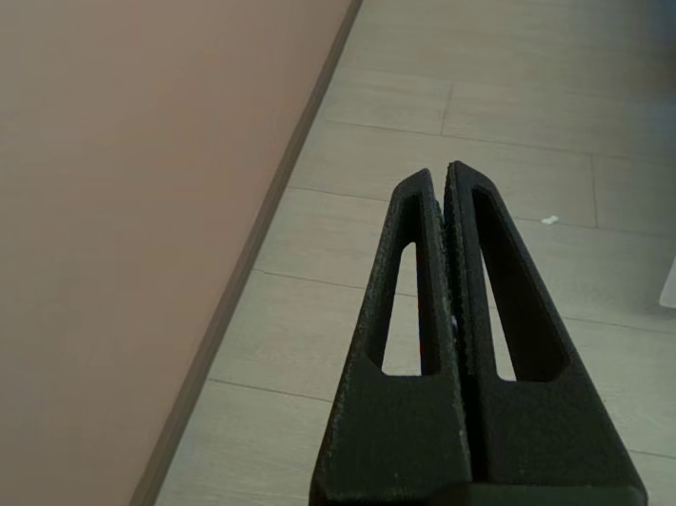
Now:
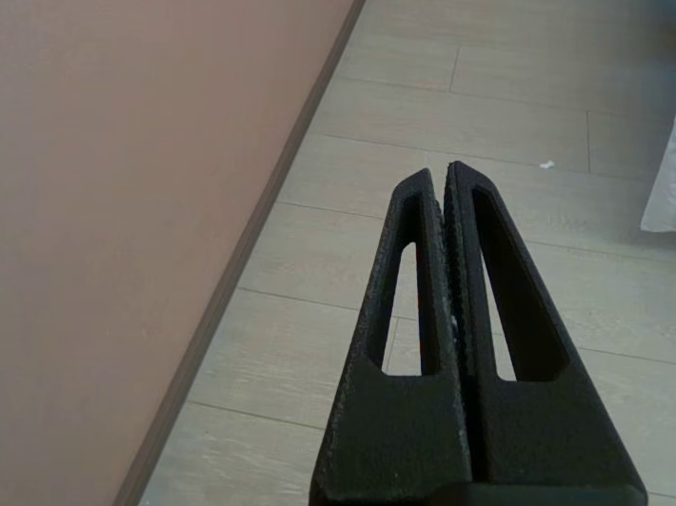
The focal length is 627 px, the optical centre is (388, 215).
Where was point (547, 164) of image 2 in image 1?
[550, 219]
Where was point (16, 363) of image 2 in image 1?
out of view
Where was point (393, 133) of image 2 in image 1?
[381, 186]
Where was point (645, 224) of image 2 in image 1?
[663, 300]
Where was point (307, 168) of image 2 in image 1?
[286, 230]
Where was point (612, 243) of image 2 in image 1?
[626, 314]
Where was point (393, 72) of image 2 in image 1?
[380, 113]
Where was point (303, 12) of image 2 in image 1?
[277, 60]
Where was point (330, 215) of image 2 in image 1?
[312, 286]
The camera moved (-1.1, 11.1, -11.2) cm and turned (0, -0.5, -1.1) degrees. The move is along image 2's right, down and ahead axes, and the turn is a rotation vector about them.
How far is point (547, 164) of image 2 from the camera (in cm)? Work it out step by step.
Same point in image 1: (550, 219)
Lens distortion: small
Corrected for the turn = (550, 219) rotated by (0, 0.5, 1.1) degrees = (556, 222)
Disparity in y = 222 - 164 = 58 px
Pixels from centre = 222 - 215 = 7 px
Depth = (focal length × move down - pixels from centre × move ahead) / disparity = (627 × 11.1 - 7 × (-11.2)) / 58 = (6959.7 - (-78.4)) / 58 = 7038.1 / 58 = 121.3 cm
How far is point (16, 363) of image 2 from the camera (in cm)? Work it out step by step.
Same point in image 1: out of view, so can't triangulate
Depth ≈ 51.1 cm
